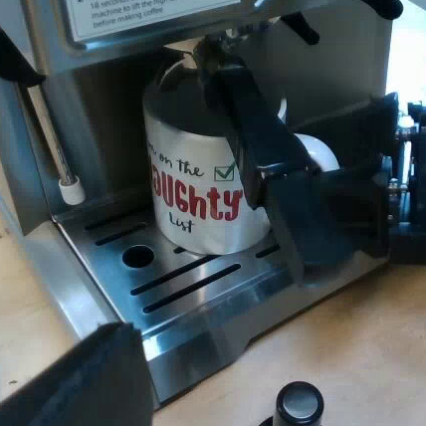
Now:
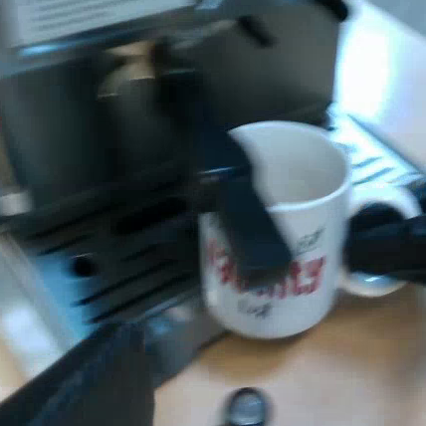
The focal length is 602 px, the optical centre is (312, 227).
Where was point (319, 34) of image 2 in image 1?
[372, 29]
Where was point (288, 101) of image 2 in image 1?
[339, 96]
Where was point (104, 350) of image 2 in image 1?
on the gripper
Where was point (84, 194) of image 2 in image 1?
[139, 187]
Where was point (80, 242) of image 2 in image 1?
[134, 233]
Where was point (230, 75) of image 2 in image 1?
[282, 71]
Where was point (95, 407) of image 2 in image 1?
on the gripper
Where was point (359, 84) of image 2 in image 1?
[414, 79]
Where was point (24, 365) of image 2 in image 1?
hidden
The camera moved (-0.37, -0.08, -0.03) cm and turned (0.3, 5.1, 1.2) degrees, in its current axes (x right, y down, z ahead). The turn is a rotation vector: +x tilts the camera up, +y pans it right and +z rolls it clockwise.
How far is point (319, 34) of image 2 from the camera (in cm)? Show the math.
In image 1: (372, 29)
Lens distortion: small
With the camera's turn undone = (372, 29) rotated by (-0.3, -5.1, -1.2) degrees = (314, 33)
Parallax in x = 314 - 319 = -5 px, too small to triangulate
Depth by eye ≈ 47.1 cm
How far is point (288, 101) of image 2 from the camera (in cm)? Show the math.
In image 1: (339, 96)
Lens distortion: small
With the camera's turn undone = (339, 96) rotated by (-0.3, -5.1, -1.2) degrees = (283, 99)
Parallax in x = 283 - 288 = -5 px, too small to triangulate
Depth by eye ≈ 49.4 cm
